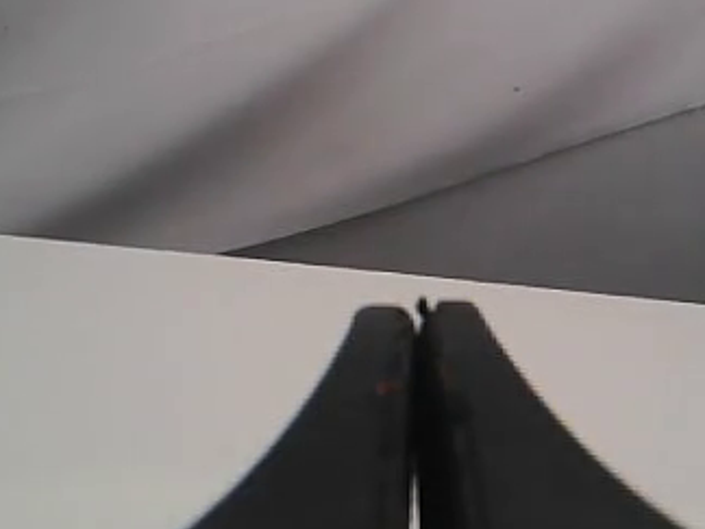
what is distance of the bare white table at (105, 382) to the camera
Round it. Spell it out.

Fifty-six centimetres

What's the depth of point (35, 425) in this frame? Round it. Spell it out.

Fifty-two centimetres

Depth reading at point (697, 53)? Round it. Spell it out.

Ninety-five centimetres

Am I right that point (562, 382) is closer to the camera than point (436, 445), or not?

No

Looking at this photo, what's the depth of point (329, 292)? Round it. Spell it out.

Sixty-eight centimetres

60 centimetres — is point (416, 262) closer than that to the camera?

No

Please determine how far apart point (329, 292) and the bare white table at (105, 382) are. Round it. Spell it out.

Seventeen centimetres

